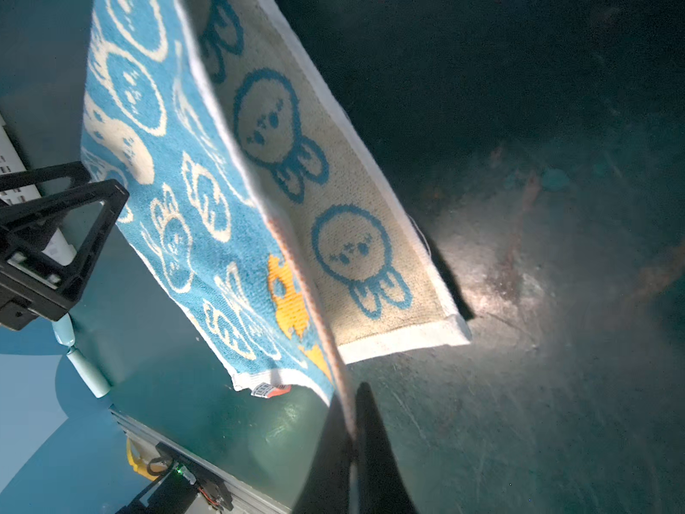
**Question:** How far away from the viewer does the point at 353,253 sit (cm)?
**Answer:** 15.0 centimeters

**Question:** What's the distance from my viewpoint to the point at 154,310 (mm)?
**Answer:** 332 millimeters

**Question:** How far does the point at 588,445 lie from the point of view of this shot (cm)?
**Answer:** 14.8 centimeters

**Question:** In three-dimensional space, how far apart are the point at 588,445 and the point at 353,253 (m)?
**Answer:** 0.147 meters

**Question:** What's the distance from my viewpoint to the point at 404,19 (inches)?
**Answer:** 4.1 inches

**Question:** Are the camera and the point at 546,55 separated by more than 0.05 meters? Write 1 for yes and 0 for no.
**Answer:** 1

